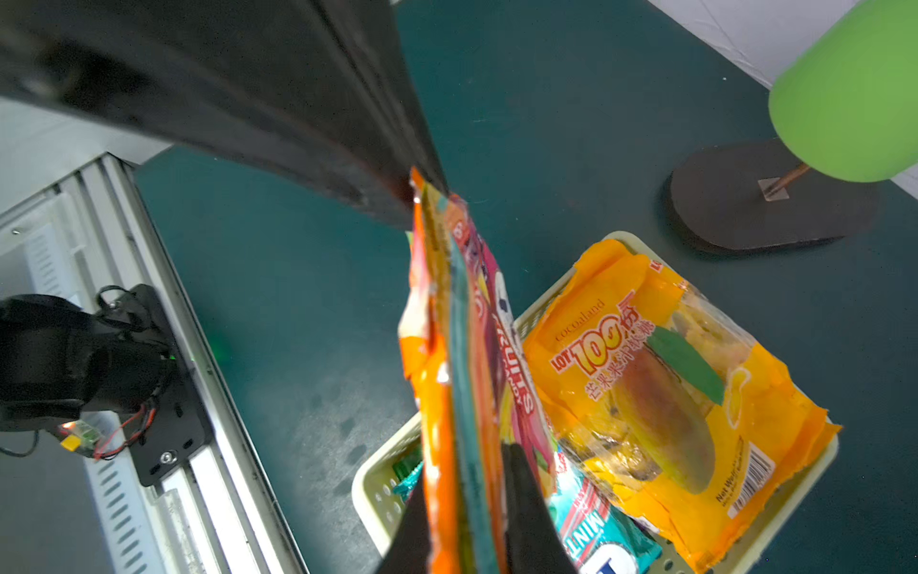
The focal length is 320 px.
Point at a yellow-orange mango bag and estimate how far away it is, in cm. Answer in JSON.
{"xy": [683, 419], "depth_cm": 20.3}
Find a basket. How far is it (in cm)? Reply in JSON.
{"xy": [377, 505], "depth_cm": 24.0}
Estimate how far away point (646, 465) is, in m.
0.199
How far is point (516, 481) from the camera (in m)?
0.073
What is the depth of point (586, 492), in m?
0.238
